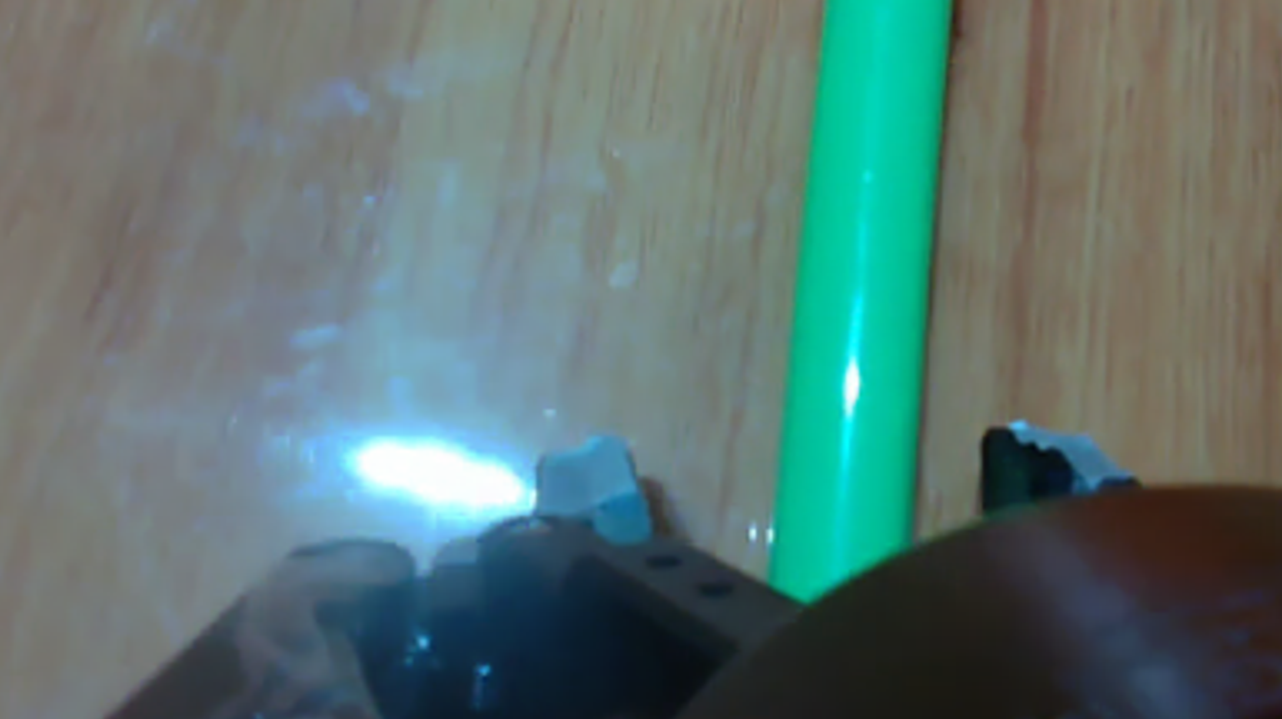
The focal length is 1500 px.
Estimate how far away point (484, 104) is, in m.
0.257
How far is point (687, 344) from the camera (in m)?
0.243
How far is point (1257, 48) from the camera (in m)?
0.251
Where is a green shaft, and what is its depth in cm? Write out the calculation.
Position in the image: (857, 344)
Opposite edges: (799, 265), (932, 276)
Apparent size = sqrt((932 - 799)^2 + (276 - 265)^2) = 133 px
Actual size: about 1.9 cm
Distance from the camera = focal length * actual size / apparent size = 1500 * 1.9 / 133 = 21.4 cm
